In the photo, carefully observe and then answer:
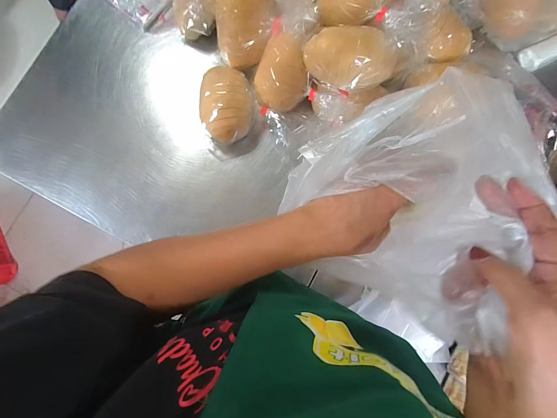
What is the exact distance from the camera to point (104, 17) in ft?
1.70

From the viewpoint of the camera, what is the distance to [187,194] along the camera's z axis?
19.23 inches

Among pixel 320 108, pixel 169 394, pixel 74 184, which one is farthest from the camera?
pixel 74 184

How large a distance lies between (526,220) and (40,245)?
152.4 cm

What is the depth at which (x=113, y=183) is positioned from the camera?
1.620 ft

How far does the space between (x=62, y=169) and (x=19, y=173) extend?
0.06m

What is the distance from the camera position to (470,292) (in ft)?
0.68

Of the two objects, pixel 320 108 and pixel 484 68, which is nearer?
pixel 320 108

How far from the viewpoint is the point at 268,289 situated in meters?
0.30

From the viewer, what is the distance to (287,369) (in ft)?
0.60

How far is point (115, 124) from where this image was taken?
0.50m

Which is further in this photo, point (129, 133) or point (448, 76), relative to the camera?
point (129, 133)

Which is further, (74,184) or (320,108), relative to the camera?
(74,184)

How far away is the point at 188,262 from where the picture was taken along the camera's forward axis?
25.3 centimetres

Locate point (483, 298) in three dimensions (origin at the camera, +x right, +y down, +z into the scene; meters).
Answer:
(0.144, 0.063, 0.201)

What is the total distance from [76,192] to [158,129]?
0.571 ft

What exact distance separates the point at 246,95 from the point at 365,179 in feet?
0.91

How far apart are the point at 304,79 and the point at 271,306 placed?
0.35 metres

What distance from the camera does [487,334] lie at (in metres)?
0.20

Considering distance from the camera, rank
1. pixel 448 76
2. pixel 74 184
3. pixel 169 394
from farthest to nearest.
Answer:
pixel 74 184 > pixel 448 76 > pixel 169 394

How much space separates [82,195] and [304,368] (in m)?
0.48

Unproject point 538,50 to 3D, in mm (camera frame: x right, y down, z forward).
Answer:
(443, -269, 487)

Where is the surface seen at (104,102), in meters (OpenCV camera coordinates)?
(-0.307, -0.189, 0.505)
